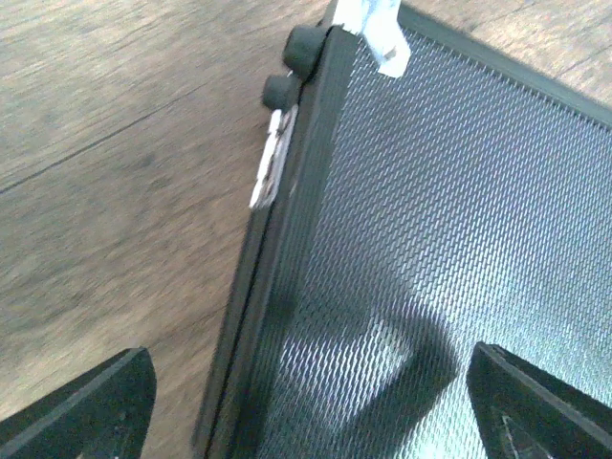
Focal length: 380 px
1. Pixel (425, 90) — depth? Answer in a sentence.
The camera sees pixel (425, 90) at a depth of 10.1 centimeters.
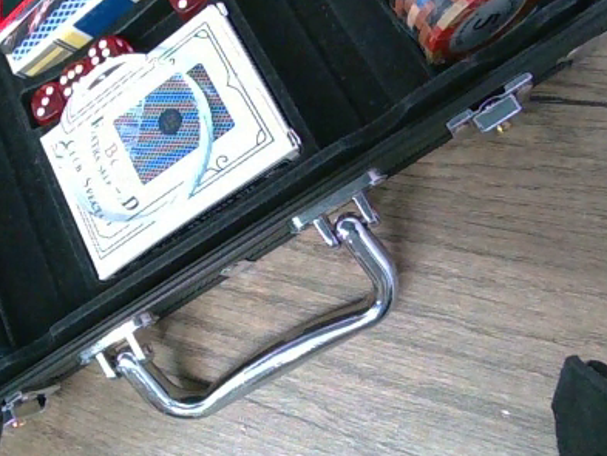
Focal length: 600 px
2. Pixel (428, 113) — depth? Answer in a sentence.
The camera sees pixel (428, 113) at a depth of 17.7 centimeters.
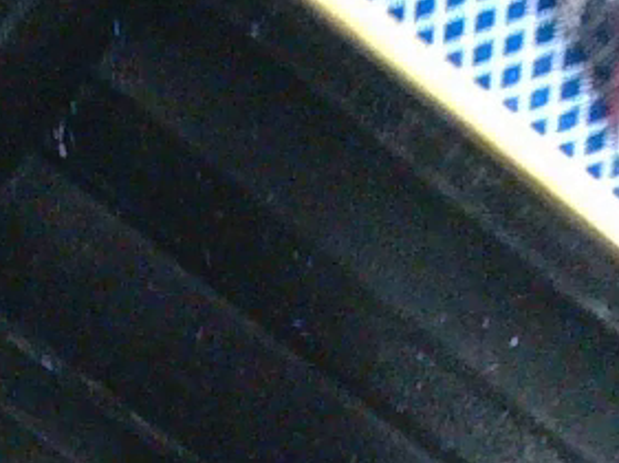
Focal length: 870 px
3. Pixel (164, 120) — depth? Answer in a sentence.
The camera sees pixel (164, 120) at a depth of 11.0 centimeters.
